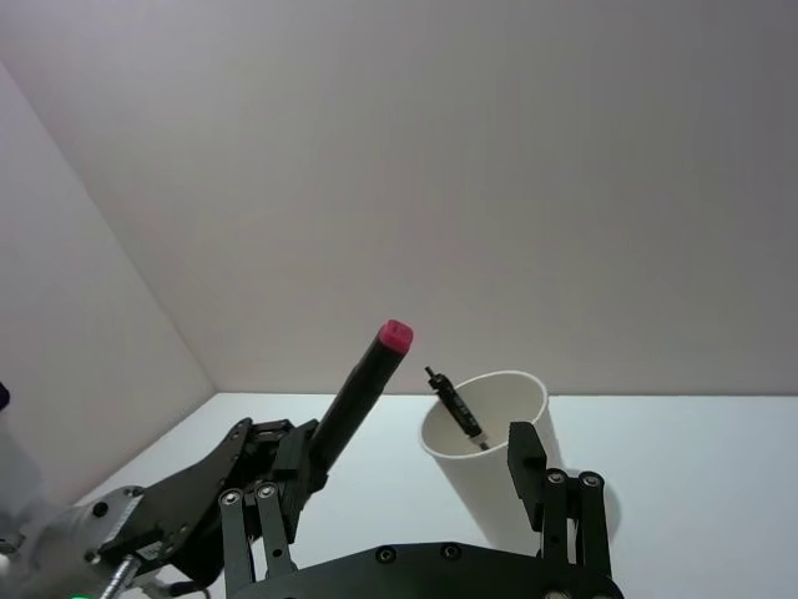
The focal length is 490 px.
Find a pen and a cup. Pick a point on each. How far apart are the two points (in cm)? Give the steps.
Pen: at (362, 379), depth ≈ 19.4 cm
Cup: at (496, 464), depth ≈ 28.0 cm
Difference across the image ≈ 9.5 cm
Depth difference = 28.0 - 19.4 = 8.6 cm
Straight-line distance = sqrt(difference across the image^2 + depth difference^2) = sqrt(9.5^2 + 8.6^2) = 12.8 cm
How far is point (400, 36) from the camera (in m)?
0.374
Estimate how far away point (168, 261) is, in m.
0.774
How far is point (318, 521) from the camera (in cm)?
48.7
